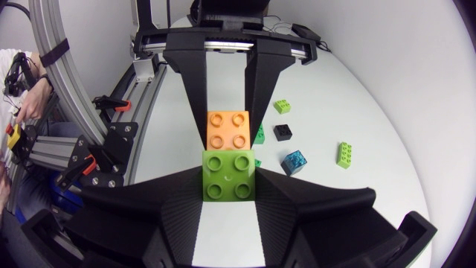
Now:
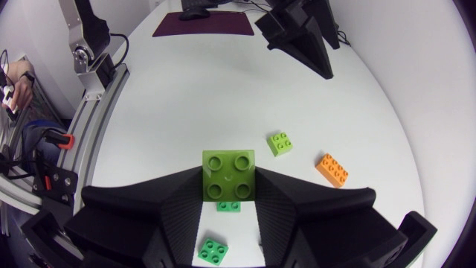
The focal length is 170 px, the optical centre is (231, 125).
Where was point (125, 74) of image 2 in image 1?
[164, 69]
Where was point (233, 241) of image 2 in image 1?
[262, 163]
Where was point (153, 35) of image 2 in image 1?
hidden
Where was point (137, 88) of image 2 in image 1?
[176, 79]
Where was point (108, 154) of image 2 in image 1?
[160, 117]
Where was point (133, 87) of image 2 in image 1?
[172, 78]
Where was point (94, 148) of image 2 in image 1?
[148, 112]
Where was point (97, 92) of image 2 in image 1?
[148, 76]
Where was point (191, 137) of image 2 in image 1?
[224, 104]
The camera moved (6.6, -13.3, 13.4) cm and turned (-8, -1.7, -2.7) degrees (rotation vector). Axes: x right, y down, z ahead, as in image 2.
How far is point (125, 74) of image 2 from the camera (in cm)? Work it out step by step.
In image 1: (164, 69)
Lens distortion: too large to triangulate
Estimated depth ≈ 33.7 cm
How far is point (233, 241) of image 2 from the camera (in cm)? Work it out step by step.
In image 1: (262, 163)
Lens distortion: too large to triangulate
Estimated depth ≈ 20.0 cm
